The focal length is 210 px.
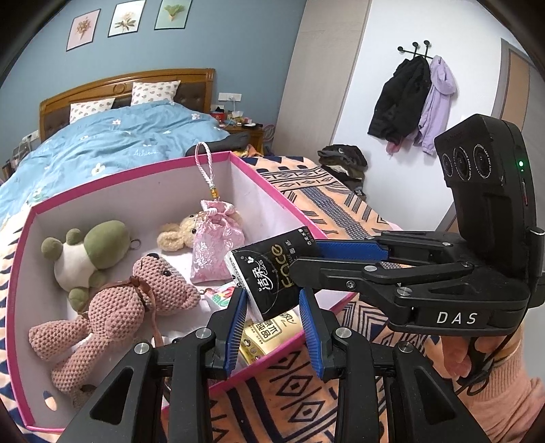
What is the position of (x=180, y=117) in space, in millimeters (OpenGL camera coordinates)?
(-671, 883, -1203)

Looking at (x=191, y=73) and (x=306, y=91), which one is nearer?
(x=191, y=73)

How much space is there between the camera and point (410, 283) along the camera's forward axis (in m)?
0.081

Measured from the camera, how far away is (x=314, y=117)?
5.774 feet

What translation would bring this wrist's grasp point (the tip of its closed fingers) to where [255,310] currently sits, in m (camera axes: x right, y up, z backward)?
(-0.010, -0.007, 0.012)

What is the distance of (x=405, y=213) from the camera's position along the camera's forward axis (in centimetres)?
132.0

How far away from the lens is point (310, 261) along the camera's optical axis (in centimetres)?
11.9

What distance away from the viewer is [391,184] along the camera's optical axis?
1.353 meters

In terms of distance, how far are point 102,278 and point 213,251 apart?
0.480ft

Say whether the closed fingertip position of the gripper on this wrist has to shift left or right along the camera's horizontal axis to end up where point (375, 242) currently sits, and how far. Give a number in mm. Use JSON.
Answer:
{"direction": "right", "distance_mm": 73}

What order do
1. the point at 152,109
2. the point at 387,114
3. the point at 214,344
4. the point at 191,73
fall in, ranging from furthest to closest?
the point at 191,73
the point at 152,109
the point at 387,114
the point at 214,344

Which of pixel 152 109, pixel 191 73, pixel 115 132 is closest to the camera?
pixel 115 132

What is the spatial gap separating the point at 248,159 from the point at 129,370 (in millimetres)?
535

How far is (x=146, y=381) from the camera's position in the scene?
0.164 ft

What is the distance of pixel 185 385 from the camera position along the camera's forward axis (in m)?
0.050

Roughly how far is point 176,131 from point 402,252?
135.3 centimetres

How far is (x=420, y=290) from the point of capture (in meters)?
0.069

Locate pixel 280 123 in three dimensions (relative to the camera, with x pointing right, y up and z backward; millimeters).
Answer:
(77, 1366, -2182)

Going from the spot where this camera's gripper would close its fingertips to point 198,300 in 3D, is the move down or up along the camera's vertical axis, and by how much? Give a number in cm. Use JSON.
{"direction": "down", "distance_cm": 2.4}

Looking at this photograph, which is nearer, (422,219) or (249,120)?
(422,219)

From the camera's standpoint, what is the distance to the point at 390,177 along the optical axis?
1346mm

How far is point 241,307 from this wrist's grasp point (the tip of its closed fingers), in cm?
3.2

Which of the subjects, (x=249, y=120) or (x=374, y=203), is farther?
(x=249, y=120)

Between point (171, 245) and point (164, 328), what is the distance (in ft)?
0.354

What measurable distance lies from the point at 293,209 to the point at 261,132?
192.1 centimetres

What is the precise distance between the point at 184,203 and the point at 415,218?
4.958ft

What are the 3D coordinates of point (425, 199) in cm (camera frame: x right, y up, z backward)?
(103.9, 28.3, -114.5)
